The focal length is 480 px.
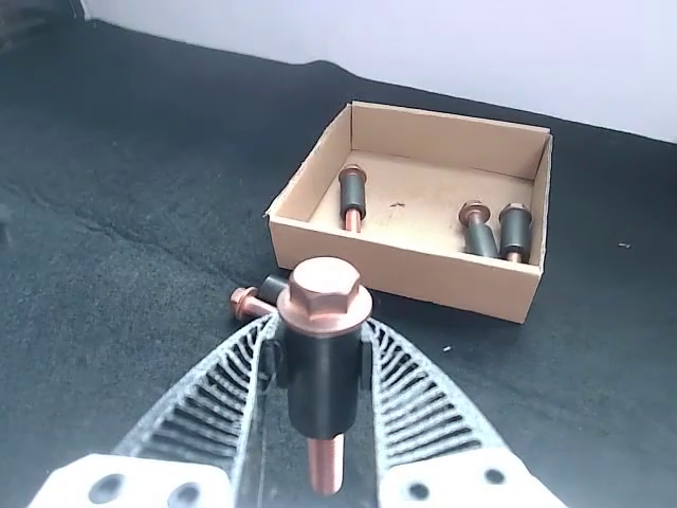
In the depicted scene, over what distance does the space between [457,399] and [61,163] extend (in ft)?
1.424

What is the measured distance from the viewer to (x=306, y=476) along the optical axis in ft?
0.720

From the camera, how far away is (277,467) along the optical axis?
224mm

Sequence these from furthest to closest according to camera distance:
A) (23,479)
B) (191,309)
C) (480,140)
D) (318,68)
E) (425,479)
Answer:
1. (318,68)
2. (480,140)
3. (191,309)
4. (23,479)
5. (425,479)

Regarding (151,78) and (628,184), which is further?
(151,78)

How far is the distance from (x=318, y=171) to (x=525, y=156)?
0.501 ft

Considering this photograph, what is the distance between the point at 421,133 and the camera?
14.77 inches

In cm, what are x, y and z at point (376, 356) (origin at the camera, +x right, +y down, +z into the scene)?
(1.0, 2.5, 11.1)

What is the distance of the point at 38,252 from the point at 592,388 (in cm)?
36.2

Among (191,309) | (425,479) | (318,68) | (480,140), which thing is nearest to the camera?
(425,479)

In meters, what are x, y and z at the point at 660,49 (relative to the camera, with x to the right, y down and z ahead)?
(0.258, -0.156, 0.378)

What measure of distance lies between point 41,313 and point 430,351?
23.9cm

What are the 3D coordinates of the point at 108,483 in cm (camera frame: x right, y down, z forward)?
(-3.4, 3.6, 7.4)

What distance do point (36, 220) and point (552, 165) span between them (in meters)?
0.411

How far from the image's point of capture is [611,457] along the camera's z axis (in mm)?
219

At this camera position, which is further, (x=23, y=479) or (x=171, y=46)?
(x=171, y=46)

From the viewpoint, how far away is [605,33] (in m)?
0.389

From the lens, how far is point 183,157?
0.422 m

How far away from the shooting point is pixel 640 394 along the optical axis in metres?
0.242

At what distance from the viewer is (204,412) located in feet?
0.307

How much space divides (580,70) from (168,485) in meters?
0.456

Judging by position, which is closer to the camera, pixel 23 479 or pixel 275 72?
pixel 23 479

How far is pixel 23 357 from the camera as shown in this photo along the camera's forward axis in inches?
10.90
